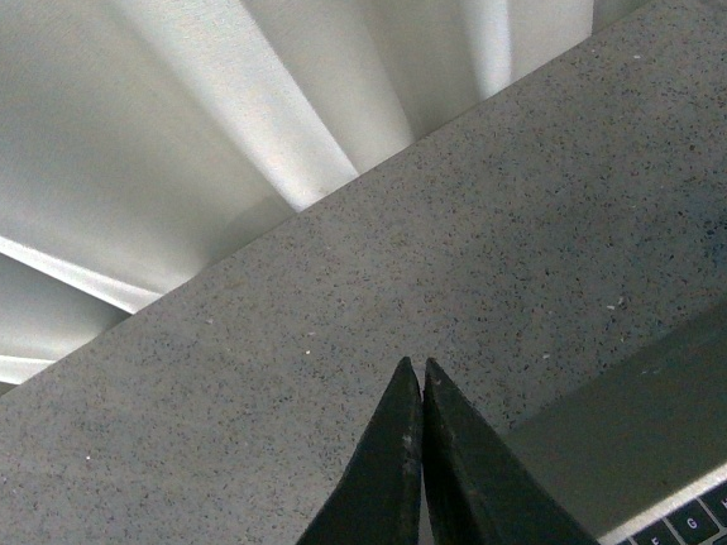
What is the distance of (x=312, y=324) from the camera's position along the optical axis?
359 mm

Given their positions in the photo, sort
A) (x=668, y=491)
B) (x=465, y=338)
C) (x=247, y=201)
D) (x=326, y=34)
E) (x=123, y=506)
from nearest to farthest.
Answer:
(x=668, y=491) < (x=326, y=34) < (x=465, y=338) < (x=123, y=506) < (x=247, y=201)

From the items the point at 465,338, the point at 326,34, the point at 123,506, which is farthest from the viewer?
the point at 123,506

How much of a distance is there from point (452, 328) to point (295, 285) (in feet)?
0.403

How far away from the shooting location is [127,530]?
0.341m

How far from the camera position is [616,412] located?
268mm

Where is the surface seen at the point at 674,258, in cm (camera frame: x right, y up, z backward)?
(18.6, 0.8, -29.8)

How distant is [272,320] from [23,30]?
224 mm

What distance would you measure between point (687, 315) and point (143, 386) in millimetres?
371

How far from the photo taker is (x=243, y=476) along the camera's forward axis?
33.0 centimetres

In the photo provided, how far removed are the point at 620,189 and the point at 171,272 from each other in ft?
1.092

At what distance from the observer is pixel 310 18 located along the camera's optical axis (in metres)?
0.268

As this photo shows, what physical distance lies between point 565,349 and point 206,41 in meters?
0.261

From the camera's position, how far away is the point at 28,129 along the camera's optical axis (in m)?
0.275

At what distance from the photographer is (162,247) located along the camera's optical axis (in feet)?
1.248

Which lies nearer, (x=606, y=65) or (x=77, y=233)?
(x=77, y=233)

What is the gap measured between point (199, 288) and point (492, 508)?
374mm

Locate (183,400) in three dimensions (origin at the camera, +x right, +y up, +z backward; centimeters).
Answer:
(-13.1, -9.3, -36.8)

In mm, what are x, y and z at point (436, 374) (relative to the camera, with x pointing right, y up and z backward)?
(13, -19, -91)

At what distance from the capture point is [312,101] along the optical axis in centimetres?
31.1

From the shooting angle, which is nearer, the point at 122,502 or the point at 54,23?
the point at 54,23

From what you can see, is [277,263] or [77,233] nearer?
[77,233]

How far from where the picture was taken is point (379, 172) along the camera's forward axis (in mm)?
395
